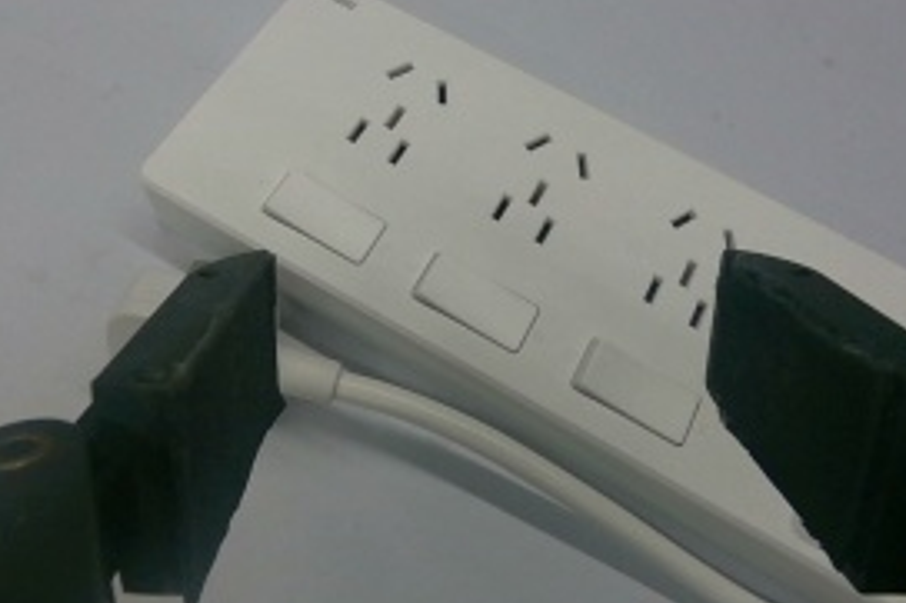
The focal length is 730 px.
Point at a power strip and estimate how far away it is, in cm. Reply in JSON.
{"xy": [494, 234], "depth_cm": 18.6}
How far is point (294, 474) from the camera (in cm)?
18.3
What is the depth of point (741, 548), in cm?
17.0
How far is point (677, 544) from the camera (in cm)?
18.2
